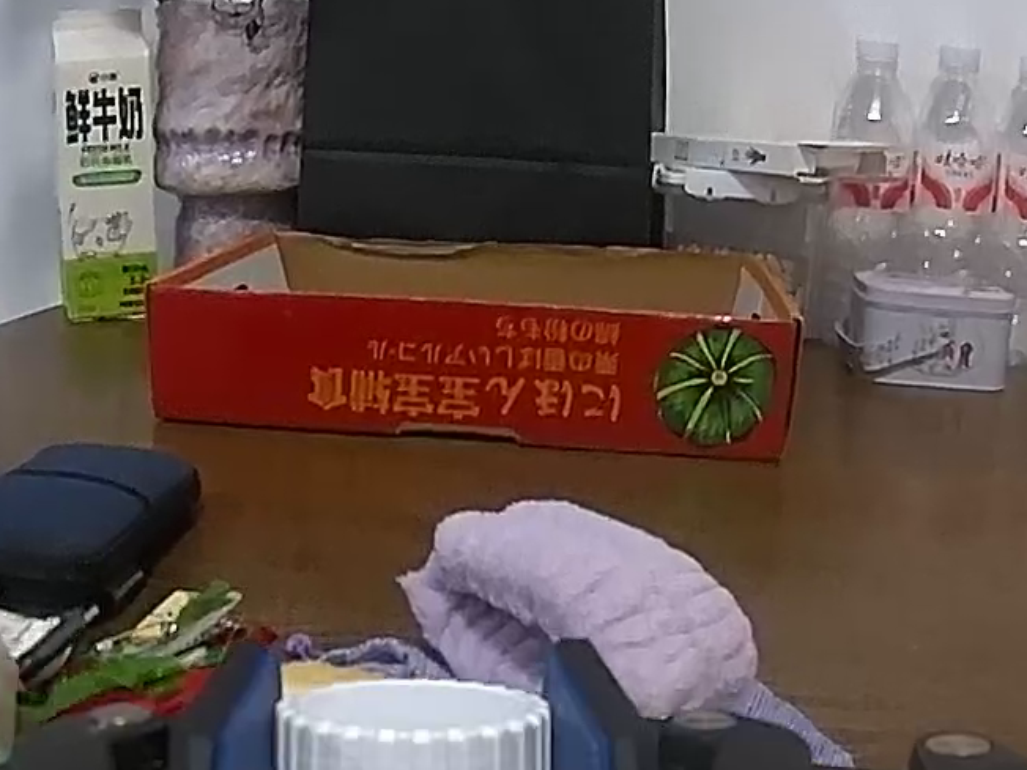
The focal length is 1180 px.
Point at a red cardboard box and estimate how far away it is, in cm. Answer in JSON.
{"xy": [667, 353], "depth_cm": 54.6}
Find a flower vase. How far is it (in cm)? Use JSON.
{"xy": [230, 62], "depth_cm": 82.1}
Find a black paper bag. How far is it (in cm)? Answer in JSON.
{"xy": [484, 48], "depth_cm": 77.4}
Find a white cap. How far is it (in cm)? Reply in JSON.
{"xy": [405, 766], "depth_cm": 12.3}
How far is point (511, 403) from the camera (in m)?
0.567
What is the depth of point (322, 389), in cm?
58.3
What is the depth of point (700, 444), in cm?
55.5
